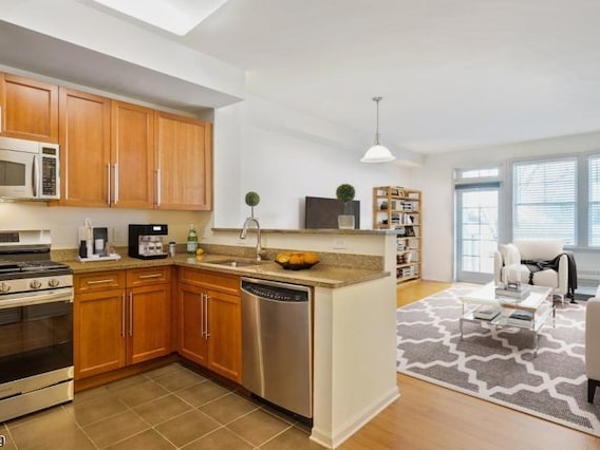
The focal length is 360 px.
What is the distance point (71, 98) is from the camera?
2695 millimetres

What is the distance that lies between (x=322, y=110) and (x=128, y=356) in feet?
11.7

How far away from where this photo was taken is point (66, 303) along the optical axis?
2324 mm

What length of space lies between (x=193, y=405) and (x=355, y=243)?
1550mm

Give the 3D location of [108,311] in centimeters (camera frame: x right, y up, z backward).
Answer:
(-144, -64, -261)

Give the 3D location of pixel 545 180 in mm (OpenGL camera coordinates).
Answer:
(4304, 789, -6426)

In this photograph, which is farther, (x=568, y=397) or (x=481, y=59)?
(x=481, y=59)

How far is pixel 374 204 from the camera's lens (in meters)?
6.71

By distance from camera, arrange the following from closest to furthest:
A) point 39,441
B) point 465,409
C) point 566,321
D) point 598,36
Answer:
point 39,441 < point 465,409 < point 598,36 < point 566,321

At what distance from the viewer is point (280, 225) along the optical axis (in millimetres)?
4798

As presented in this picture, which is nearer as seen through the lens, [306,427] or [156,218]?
[306,427]

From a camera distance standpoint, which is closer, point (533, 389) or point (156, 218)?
point (533, 389)

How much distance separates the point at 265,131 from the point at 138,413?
11.2 ft

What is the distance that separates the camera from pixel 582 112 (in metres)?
4.85

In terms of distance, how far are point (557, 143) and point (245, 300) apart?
6.46m

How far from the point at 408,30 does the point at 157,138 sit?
2.27 m

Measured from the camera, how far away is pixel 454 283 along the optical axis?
7.05 m

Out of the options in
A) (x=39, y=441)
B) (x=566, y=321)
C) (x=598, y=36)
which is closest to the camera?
(x=39, y=441)

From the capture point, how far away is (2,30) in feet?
6.85

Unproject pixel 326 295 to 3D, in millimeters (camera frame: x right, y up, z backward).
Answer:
(146, -386, -1962)

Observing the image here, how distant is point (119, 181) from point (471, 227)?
6534 millimetres

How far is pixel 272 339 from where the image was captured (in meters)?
2.21

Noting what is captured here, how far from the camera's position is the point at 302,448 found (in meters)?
1.94
